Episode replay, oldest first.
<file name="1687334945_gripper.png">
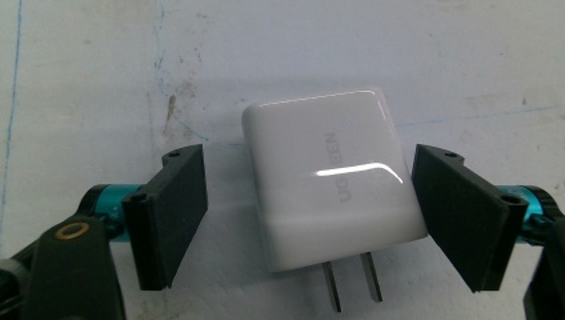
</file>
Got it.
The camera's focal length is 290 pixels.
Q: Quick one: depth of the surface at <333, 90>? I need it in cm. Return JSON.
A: {"value_cm": 12.1}
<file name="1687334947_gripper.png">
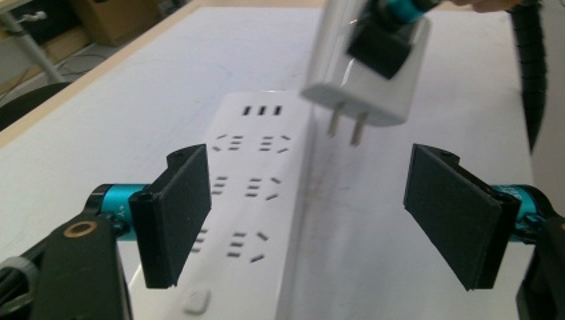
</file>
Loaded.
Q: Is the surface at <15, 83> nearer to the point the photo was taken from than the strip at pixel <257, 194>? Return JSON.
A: {"value": false}
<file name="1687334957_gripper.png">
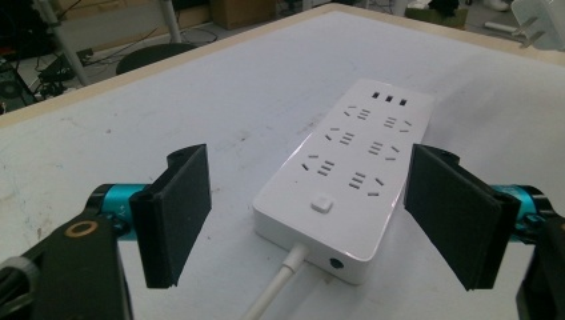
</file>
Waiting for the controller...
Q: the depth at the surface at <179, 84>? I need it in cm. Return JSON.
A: {"value_cm": 38.9}
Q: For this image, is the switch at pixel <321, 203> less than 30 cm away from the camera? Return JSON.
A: {"value": true}
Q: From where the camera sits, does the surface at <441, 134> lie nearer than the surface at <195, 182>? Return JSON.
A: {"value": false}
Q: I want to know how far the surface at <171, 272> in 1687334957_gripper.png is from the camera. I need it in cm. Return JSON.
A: {"value_cm": 7.4}
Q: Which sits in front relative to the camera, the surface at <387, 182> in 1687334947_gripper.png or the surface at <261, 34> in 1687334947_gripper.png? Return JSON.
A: {"value": "surface at <387, 182> in 1687334947_gripper.png"}
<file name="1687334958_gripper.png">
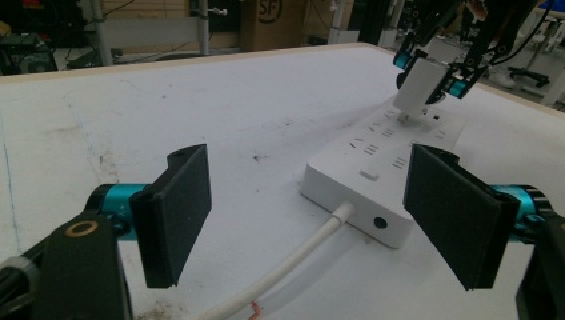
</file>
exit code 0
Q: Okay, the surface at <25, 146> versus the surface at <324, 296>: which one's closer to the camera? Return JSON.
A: {"value": "surface at <324, 296>"}
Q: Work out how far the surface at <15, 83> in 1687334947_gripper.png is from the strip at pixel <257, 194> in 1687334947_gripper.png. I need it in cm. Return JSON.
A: {"value_cm": 240.8}
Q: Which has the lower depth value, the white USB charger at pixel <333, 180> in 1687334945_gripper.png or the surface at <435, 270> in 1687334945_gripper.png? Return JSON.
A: {"value": "white USB charger at pixel <333, 180> in 1687334945_gripper.png"}
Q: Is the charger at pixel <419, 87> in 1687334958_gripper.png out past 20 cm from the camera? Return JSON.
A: {"value": true}
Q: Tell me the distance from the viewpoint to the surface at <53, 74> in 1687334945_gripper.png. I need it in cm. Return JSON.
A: {"value_cm": 11.2}
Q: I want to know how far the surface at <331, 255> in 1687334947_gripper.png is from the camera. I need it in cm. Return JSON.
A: {"value_cm": 18.9}
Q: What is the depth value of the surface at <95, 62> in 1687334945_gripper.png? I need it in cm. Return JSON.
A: {"value_cm": 11.5}
